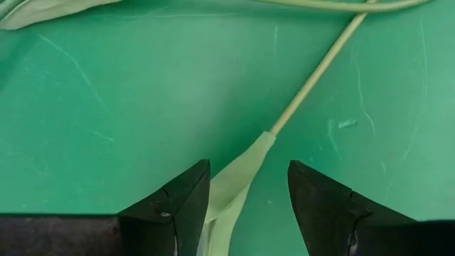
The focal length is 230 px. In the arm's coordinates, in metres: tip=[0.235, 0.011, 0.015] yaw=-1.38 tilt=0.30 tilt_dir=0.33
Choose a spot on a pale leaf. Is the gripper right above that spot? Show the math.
Pale leaf: pixel (242, 177)
Going straight down, the gripper lands at: (249, 161)
Error right in the image ≈ -0.004 m
Error up in the image ≈ -0.008 m
Image right, in the arm's axes = (cos(yaw), sin(yaw)) = (cos(-1.38), sin(-1.38)) = (0.190, -0.982)
Image up, in the arm's axes = (-sin(yaw), cos(yaw)) = (0.982, 0.190)
Move = error right * image right + error up * image up = -0.004 * (0.190, -0.982) + (-0.008) * (0.982, 0.190) = (-0.009, 0.002) m
Target = tip + move = (0.235, 0.011) + (-0.009, 0.002) = (0.226, 0.013) m
Distance to move = sqrt((-0.009)^2 + 0.002^2) = 0.009 m
Lined up (within 0.02 m)? 0.009 < 0.02, so yes
